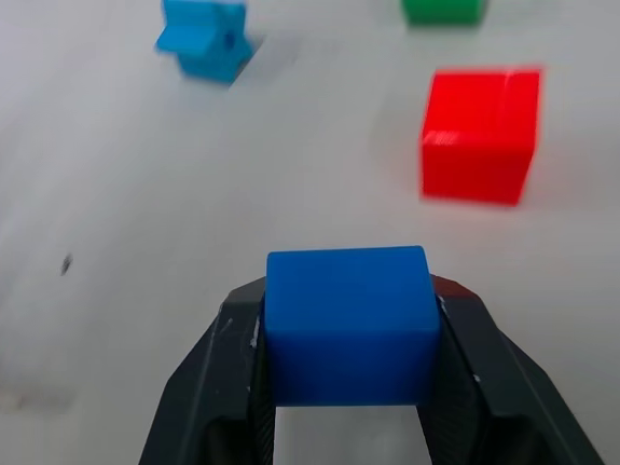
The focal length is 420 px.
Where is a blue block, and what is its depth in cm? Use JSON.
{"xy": [348, 325], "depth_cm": 7.1}
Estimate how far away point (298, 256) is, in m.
0.081
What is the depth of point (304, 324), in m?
0.071
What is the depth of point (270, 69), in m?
0.201
